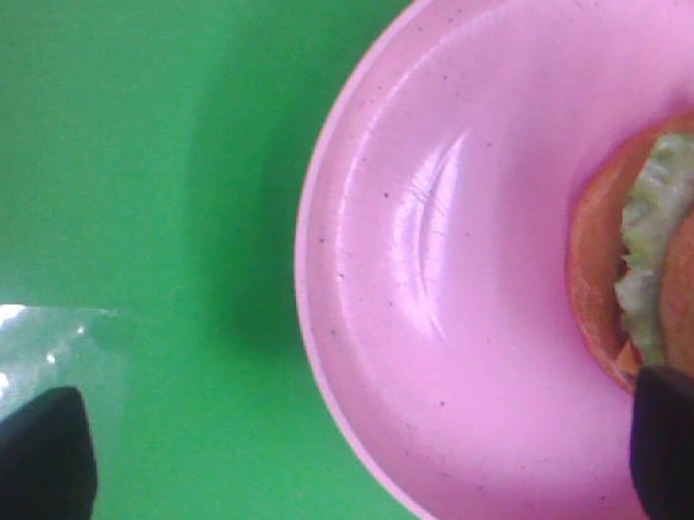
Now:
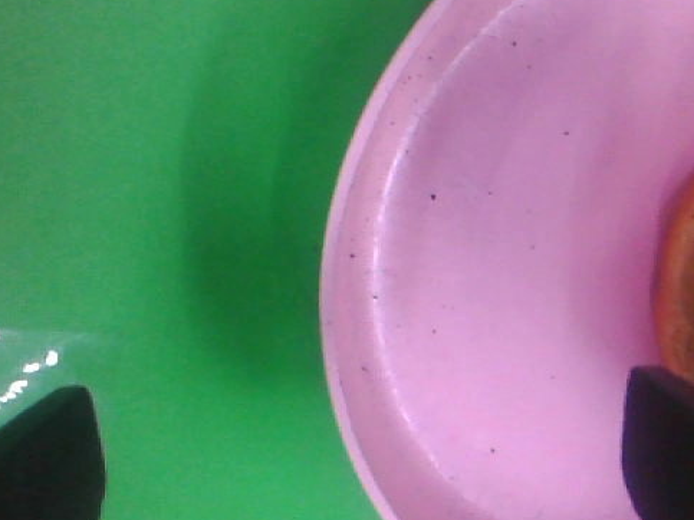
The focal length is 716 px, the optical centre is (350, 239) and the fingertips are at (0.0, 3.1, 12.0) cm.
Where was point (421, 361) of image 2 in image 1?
[380, 328]
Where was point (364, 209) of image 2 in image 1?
[329, 203]
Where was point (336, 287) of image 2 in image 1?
[309, 265]
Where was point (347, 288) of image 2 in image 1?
[317, 266]
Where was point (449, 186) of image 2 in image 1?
[398, 186]
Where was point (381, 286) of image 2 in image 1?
[345, 266]
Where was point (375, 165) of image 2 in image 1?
[339, 169]
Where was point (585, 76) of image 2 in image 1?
[502, 101]
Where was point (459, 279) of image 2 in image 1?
[409, 261]
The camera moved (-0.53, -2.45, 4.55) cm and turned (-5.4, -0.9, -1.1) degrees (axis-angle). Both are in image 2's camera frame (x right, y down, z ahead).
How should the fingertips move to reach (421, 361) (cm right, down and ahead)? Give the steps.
Same point in image 1: (380, 328)
Lens distortion: small
With the camera's turn undone = (380, 328) rotated by (5.4, 0.9, 1.1) degrees = (390, 261)
Disparity in y = 261 - 361 = -100 px
Pixels from centre = 261 - 239 = 22 px
Depth = (focal length * move down - pixels from centre * move ahead) / disparity = (716 * (-2.45) - 22 * 4.55) / (-100) = (-1754.2 - 100.1) / (-100) = -1854.3 / (-100) = 18.5 cm
Right of the camera = (x - centre x) * depth / focal length = (421 - 350) * 18.5 / 716 = 1.8 cm
Down from the camera = (y - centre y) * depth / focal length = (361 - 239) * 18.5 / 716 = 3.2 cm
Offset = (right, down, depth) - fingertips = (1.8, 3.2, 18.5) - (0.0, 3.1, 12.0) = (1.8, 0.1, 6.5) cm
Is that point where the fingertips would close? no
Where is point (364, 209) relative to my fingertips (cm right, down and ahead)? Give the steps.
Same point in image 1: (329, 203)
Lens distortion: small
With the camera's turn undone = (329, 203) rotated by (5.4, 0.9, 1.1) degrees = (341, 135)
Disparity in y = 135 - 209 = -74 px
Pixels from centre = 135 - 239 = -104 px
Depth = (focal length * move down - pixels from centre * move ahead) / disparity = (716 * (-2.45) - (-104) * 4.55) / (-74) = (-1754.2 - (-473.2)) / (-74) = -1281 / (-74) = 17.3 cm
Right of the camera = (x - centre x) * depth / focal length = (364 - 350) * 17.3 / 716 = 0.3 cm
Down from the camera = (y - centre y) * depth / focal length = (209 - 239) * 17.3 / 716 = -0.7 cm
Offset = (right, down, depth) - fingertips = (0.3, -0.7, 17.3) - (0.0, 3.1, 12.0) = (0.3, -3.8, 5.3) cm
Is that point where the fingertips would close? no
